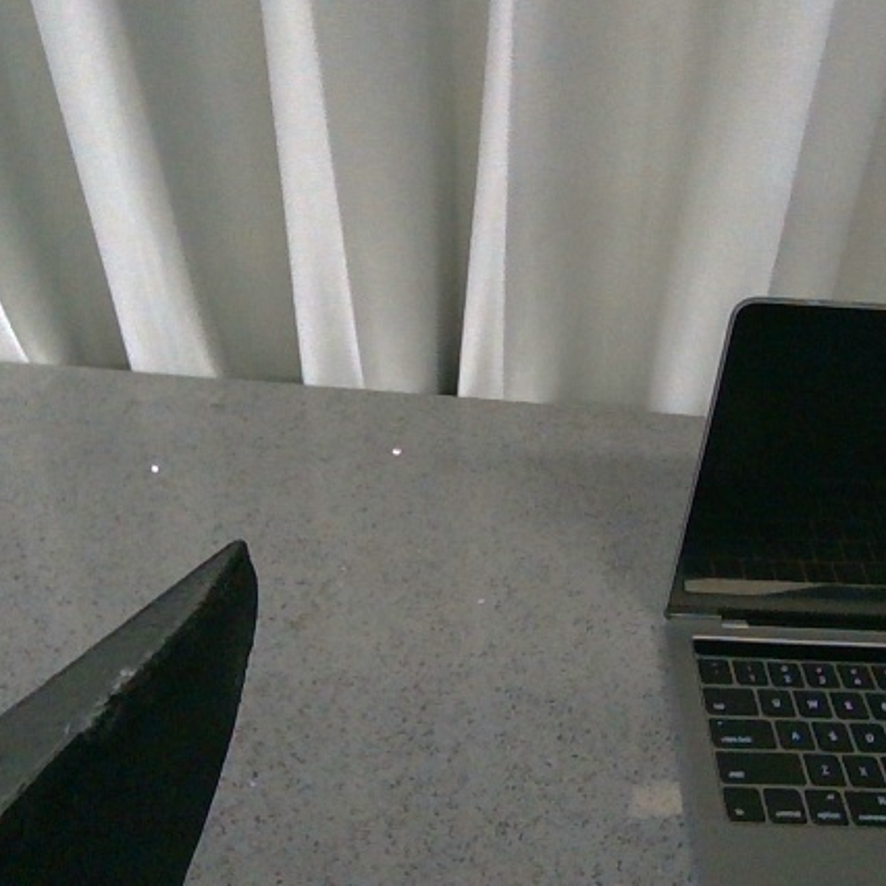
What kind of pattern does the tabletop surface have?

Fine dark speckles on grey

Where is the laptop at pixel <851, 722> relative to my fingertips, in my own frame? Roughly is fine.

161 mm to the right / 280 mm down / 202 mm forward

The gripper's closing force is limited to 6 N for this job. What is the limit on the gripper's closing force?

The gripper's closing force is limited to 6 N.

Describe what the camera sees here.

An open laptop with a dark screen sits at the right side of a speckled grey table, partly cut off by the frame. A pale curtain hangs in folds behind the table. A dark, pointed gripper finger reaches in from the lower left, and the rest of the table is mostly clear.

